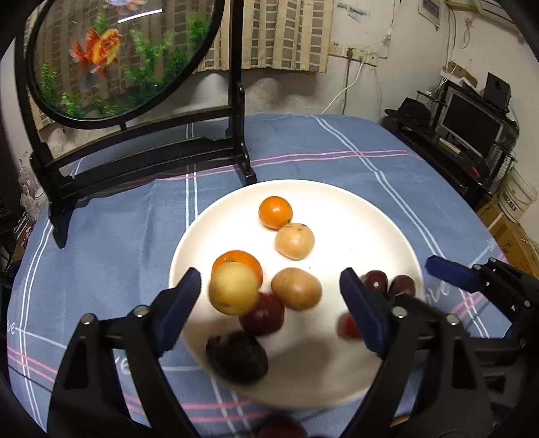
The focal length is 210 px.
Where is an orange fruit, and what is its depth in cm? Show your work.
Pixel: (275, 212)
Edges: (260, 221), (289, 203)
Apparent span = sqrt((289 - 260)**2 + (221 - 203)**2) = 34 px
Actual span ~ 3.8 cm
Distance = focal length * actual span / apparent span = 210 * 3.8 / 34 = 23.5 cm
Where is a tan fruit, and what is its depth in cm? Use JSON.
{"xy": [296, 287], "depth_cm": 15.9}
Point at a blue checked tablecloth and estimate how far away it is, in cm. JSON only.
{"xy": [303, 148], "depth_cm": 37.0}
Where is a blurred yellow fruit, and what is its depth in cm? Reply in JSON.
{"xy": [233, 287], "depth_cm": 12.3}
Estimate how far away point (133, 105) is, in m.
0.207
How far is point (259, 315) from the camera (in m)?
0.143
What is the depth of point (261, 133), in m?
0.409
